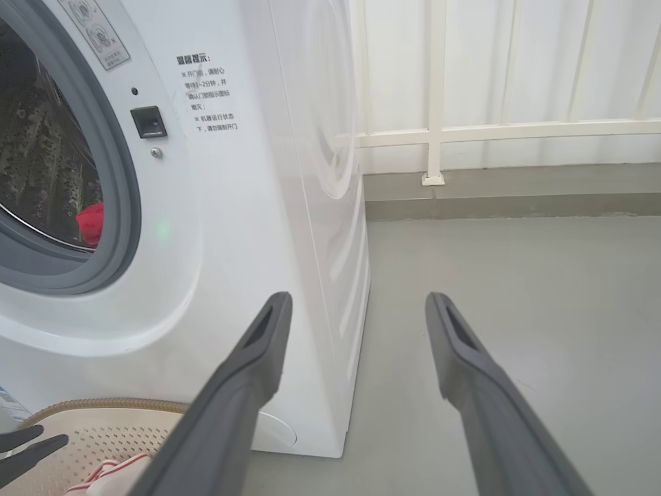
| the white railing near (527, 127) or the washing machine near (238, 227) farther away | The white railing |
| depth offset the spot at pixel (418, 314) relative to the spot at pixel (22, 355) | 272 millimetres |
| distance camera to the spot at pixel (604, 45) | 922 millimetres |
